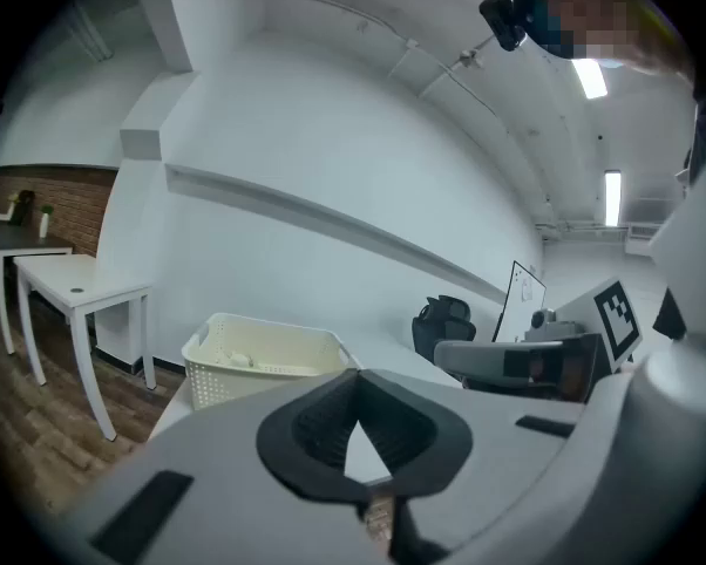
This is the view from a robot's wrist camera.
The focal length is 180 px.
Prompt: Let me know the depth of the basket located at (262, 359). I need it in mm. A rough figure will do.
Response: 483

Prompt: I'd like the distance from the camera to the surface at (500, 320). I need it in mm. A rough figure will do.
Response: 1478

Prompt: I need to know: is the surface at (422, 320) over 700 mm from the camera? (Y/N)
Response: Y

